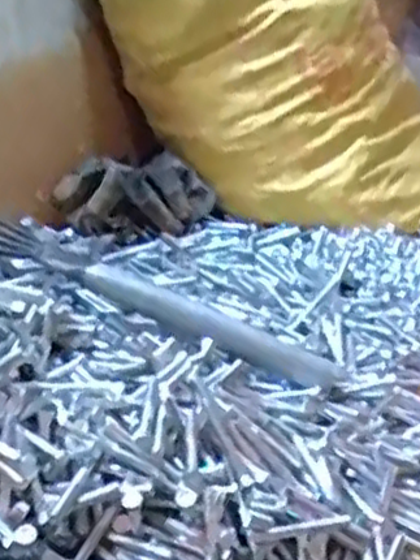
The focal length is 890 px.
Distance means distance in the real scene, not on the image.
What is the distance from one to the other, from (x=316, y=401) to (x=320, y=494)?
8.2cm

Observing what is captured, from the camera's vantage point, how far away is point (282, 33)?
2.927 ft

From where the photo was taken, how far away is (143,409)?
20.16 inches

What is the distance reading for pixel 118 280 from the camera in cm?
61.9

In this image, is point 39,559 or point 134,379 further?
point 134,379

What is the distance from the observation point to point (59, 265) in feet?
2.046

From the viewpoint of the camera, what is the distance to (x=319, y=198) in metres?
0.886

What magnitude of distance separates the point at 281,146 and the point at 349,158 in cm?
7.0

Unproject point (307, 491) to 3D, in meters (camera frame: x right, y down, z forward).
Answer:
(0.057, 0.125, 0.515)

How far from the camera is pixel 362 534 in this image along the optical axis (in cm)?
49.7

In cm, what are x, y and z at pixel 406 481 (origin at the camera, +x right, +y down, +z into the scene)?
(13.0, 13.3, 57.3)

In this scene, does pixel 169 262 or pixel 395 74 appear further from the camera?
pixel 395 74

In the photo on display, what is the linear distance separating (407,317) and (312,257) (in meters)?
0.114

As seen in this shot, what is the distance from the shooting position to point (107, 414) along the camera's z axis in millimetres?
506

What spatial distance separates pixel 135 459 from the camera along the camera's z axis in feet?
1.578

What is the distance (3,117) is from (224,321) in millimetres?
321

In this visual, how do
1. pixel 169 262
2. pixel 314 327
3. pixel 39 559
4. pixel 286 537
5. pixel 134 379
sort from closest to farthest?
pixel 39 559 → pixel 286 537 → pixel 134 379 → pixel 314 327 → pixel 169 262

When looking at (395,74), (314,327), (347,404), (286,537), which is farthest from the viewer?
(395,74)

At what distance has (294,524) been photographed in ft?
1.585

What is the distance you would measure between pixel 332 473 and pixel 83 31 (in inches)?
21.97

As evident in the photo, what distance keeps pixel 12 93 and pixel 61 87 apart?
73mm

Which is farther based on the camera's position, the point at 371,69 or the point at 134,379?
the point at 371,69

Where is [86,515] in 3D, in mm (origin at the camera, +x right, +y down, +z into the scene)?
(-65, 123, 464)
